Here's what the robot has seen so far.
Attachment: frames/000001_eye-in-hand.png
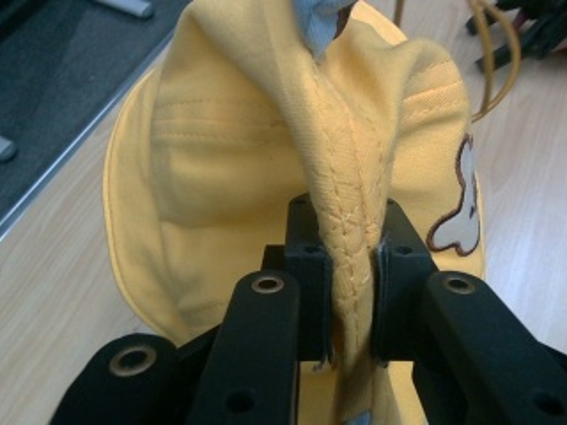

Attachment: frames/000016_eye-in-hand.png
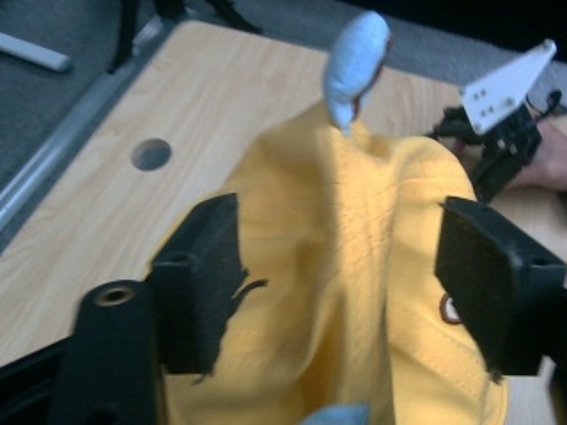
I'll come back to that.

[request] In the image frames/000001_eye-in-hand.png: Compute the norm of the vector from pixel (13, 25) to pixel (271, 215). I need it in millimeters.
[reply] about 2004 millimeters
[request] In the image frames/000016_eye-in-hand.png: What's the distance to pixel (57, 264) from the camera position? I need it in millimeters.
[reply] about 420 millimeters
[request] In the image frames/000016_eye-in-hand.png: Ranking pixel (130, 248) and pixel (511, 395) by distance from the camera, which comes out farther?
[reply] pixel (130, 248)
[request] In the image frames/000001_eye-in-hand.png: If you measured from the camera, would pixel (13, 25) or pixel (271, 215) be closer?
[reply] pixel (271, 215)
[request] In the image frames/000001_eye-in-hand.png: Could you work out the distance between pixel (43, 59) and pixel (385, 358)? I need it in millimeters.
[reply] about 1827 millimeters
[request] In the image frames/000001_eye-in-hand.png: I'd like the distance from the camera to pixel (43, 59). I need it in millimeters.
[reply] about 1520 millimeters
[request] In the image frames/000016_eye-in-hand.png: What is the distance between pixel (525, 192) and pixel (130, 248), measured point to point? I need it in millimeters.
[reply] about 454 millimeters
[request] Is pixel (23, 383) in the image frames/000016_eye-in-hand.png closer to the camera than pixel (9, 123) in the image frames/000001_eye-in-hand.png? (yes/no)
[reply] yes
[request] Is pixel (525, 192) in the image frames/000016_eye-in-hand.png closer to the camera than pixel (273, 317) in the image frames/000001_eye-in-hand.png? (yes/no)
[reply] no
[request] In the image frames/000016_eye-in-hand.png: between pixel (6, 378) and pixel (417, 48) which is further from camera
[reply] pixel (417, 48)
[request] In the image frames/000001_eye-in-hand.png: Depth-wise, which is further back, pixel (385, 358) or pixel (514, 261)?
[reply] pixel (514, 261)
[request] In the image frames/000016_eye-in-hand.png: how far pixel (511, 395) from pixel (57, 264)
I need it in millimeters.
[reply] about 469 millimeters
